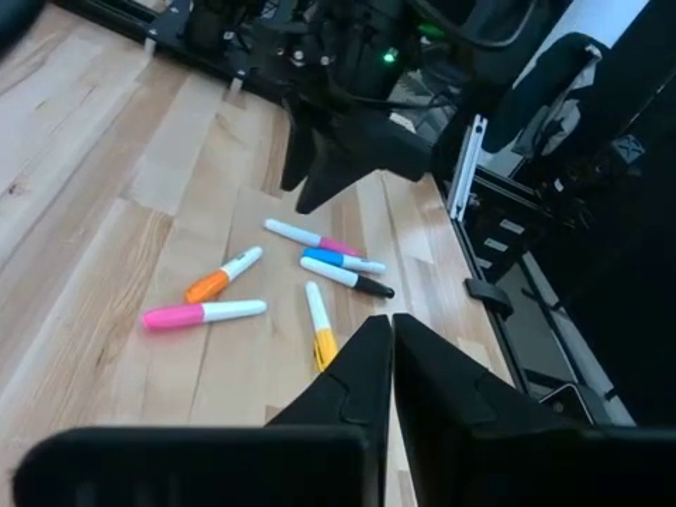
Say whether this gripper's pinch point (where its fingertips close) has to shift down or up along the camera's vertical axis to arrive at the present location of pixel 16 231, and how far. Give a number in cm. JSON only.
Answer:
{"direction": "up", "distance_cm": 3.4}

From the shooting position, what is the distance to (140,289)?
0.985ft

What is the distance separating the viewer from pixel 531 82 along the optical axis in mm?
2242

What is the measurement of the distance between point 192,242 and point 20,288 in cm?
11.7

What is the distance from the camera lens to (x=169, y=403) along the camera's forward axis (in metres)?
0.254

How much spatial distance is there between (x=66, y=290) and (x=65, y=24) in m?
0.382

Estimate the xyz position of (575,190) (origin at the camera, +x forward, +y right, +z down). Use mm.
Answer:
(736, 390, -103)

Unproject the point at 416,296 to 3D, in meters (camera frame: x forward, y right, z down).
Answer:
(0.439, 0.076, 0.042)

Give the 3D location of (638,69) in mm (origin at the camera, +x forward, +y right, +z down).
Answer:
(2314, 1567, -958)

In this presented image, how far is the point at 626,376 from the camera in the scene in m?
1.981

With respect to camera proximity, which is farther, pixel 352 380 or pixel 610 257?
pixel 610 257

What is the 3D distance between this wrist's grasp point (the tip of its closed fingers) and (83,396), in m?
0.200

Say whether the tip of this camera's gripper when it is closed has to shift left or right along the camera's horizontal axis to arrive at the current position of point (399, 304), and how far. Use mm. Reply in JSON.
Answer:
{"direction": "right", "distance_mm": 43}

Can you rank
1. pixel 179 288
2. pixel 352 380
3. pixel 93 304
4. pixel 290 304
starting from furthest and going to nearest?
1. pixel 290 304
2. pixel 179 288
3. pixel 93 304
4. pixel 352 380

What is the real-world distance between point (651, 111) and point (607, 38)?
612 mm

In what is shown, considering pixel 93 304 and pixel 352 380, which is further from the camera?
pixel 93 304

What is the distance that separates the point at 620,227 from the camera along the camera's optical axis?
2.224 meters

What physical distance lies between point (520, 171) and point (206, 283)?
2.534 m

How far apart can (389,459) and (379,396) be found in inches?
10.02

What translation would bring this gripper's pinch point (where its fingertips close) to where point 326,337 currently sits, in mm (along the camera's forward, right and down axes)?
(223, -22, 41)

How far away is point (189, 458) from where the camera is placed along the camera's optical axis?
0.117ft

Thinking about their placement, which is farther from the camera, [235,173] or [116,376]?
[235,173]

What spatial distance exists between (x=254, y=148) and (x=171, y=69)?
0.503 ft

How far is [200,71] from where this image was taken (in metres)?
0.576

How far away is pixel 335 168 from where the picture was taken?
0.349 metres

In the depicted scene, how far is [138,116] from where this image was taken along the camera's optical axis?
444 millimetres

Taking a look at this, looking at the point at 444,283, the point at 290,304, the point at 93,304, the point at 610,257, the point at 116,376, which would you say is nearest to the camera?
the point at 116,376
